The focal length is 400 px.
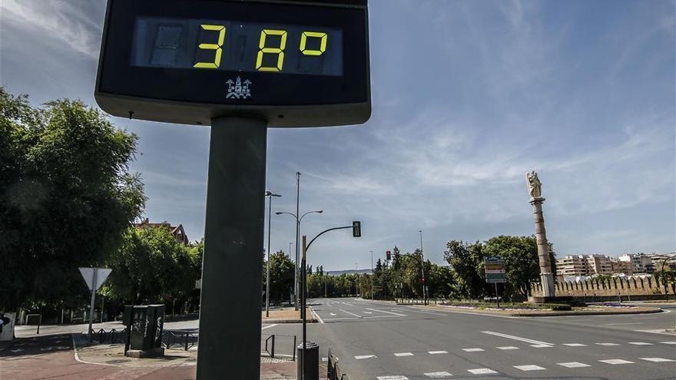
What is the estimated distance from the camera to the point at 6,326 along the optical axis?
65.5 feet

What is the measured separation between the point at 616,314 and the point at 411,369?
2841cm

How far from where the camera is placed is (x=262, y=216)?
362cm

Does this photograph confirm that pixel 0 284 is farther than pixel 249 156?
Yes

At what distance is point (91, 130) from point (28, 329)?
64.2 feet

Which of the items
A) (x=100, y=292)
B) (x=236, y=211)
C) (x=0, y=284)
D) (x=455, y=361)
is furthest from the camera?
(x=100, y=292)

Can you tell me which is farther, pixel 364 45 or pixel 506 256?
pixel 506 256

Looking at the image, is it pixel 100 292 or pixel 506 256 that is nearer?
pixel 100 292

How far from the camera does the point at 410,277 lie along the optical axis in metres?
73.1

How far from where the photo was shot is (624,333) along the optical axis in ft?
55.8

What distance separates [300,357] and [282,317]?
28.4 m

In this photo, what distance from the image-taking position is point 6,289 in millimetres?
16609

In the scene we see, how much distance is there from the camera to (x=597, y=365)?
10.3 meters

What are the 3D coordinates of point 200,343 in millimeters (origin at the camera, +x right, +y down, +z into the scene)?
(-1153, 1285, 3318)

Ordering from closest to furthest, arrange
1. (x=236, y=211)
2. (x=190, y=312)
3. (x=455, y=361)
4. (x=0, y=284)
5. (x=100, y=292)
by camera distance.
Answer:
(x=236, y=211), (x=455, y=361), (x=0, y=284), (x=100, y=292), (x=190, y=312)

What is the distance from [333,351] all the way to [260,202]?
12390mm

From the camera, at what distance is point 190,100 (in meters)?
3.64

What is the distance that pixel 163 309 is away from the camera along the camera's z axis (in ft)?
45.6

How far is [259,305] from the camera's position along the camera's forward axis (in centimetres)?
346

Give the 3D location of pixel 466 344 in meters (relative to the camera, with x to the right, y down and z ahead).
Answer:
(4.88, 5.85, 15.05)

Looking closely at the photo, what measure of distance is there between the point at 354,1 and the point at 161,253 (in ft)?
129

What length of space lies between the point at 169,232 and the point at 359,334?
31035 millimetres

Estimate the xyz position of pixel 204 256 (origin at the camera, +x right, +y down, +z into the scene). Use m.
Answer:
(-1.12, 0.55, 3.33)
